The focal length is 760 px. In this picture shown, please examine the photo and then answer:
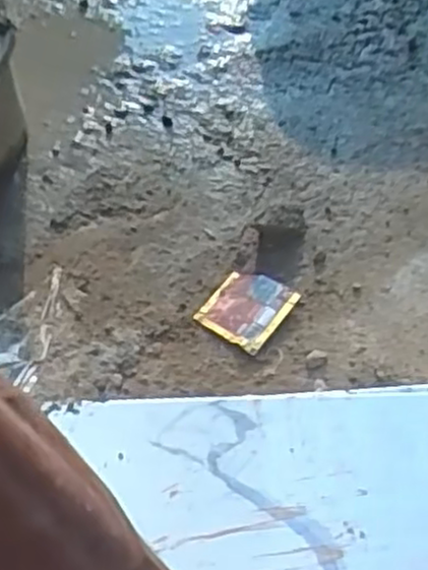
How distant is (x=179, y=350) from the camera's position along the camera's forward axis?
0.807 metres

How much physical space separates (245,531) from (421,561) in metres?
0.111

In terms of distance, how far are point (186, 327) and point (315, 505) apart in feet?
1.221

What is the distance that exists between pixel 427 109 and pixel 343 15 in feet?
0.646

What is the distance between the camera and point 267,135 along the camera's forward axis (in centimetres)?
97.5

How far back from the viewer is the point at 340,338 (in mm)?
800

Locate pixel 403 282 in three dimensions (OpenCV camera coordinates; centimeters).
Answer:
(20.9, -0.1, 83.4)

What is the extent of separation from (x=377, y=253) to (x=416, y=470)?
0.420 meters

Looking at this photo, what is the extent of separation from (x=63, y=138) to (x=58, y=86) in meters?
0.079

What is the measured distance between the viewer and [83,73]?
1052 millimetres

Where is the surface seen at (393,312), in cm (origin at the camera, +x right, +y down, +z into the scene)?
(19.5, 3.1, 81.2)

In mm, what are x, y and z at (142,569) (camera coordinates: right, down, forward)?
(-27, 106, 274)

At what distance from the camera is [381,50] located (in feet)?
3.417

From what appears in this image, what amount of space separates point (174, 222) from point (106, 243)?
0.271 feet

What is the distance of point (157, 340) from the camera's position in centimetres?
81.4

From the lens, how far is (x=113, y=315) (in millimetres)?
834

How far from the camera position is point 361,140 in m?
0.958

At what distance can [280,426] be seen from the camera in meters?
0.499
